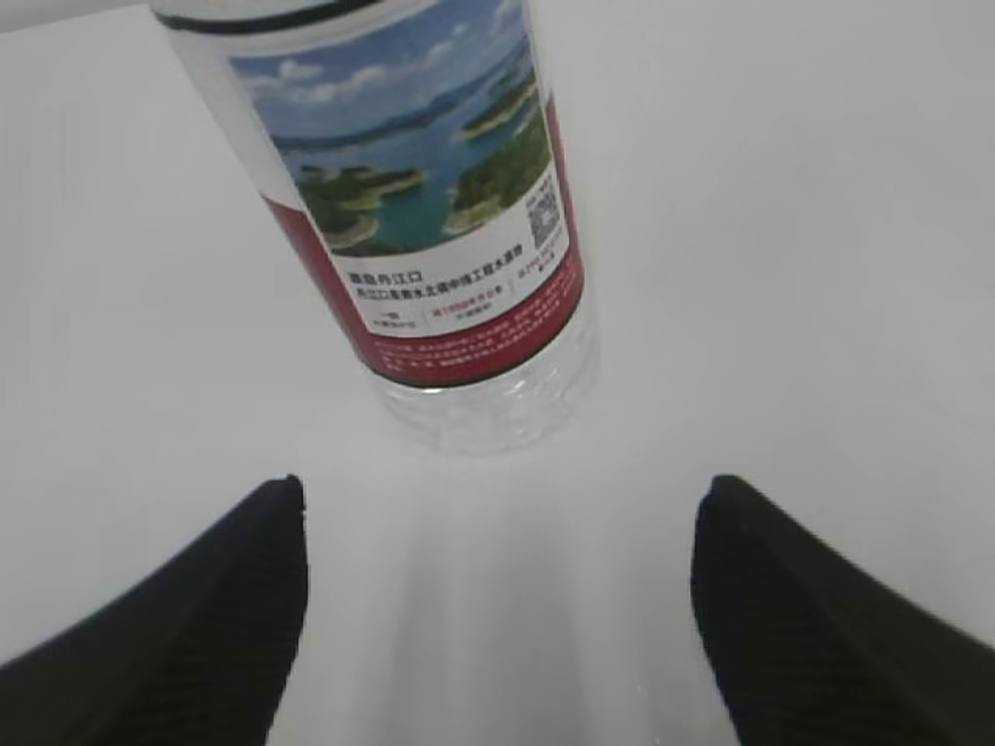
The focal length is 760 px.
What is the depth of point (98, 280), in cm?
27.1
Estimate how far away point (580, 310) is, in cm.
18.3
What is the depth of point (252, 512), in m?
0.10
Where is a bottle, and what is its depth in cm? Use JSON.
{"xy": [392, 128], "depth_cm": 12.1}
